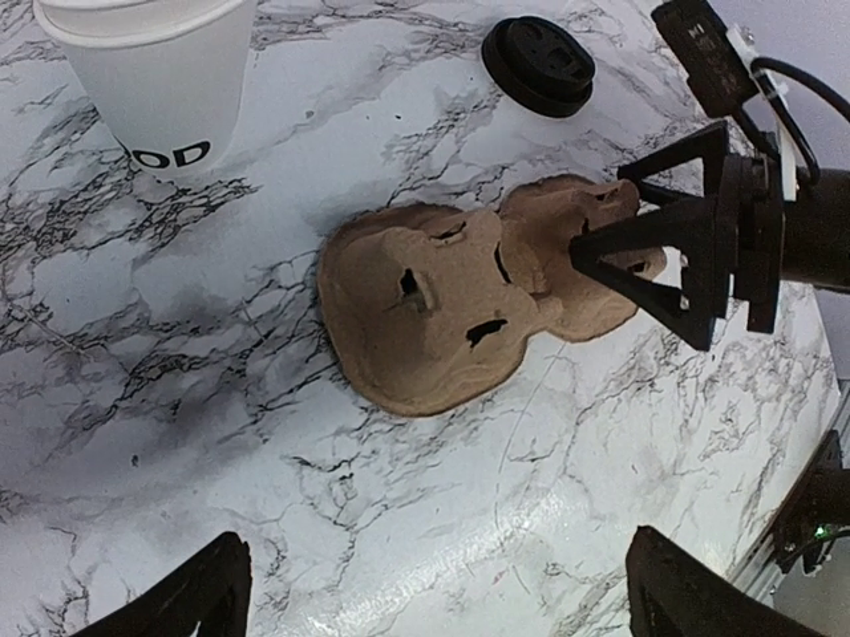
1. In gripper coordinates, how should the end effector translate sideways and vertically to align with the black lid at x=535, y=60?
right by 6.8 cm, up by 14.3 cm
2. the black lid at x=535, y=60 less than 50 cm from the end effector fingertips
yes
